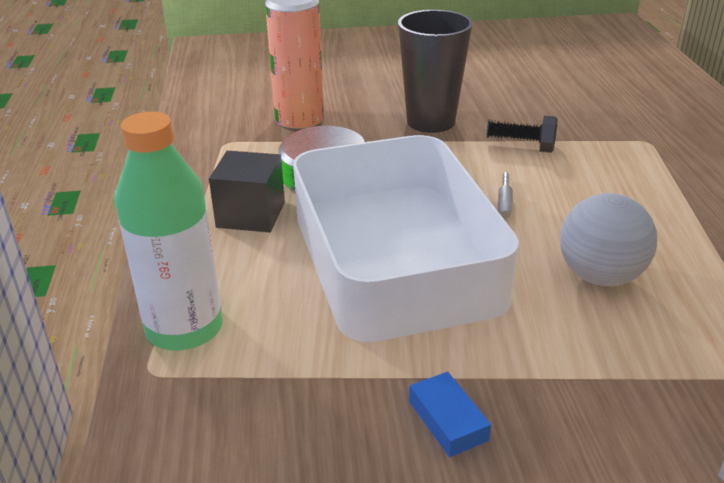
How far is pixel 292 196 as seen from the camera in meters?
0.727

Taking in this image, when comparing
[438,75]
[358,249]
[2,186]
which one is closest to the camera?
[358,249]

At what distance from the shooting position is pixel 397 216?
69.2 centimetres

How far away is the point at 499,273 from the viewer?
1.839ft

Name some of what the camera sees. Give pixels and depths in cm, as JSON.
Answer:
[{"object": "bin", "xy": [401, 232], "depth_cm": 67.1}, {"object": "bottle", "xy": [167, 237], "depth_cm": 50.4}]

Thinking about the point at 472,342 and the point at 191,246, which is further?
the point at 472,342

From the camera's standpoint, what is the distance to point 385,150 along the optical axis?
2.306 feet

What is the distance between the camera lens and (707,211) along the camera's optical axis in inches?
27.52

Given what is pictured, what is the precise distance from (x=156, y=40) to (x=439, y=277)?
8.887 ft

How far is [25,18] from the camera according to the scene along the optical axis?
321.7 centimetres

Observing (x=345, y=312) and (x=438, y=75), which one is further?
(x=438, y=75)

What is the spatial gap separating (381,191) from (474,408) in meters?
0.283

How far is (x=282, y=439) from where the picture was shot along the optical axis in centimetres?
49.3

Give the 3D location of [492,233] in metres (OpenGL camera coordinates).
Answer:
(0.102, 0.006, -0.613)

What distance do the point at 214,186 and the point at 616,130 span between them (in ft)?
1.412

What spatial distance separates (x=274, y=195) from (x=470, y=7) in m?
0.564

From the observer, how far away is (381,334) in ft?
1.845

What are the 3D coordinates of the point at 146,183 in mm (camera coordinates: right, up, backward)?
(-134, 36, -490)
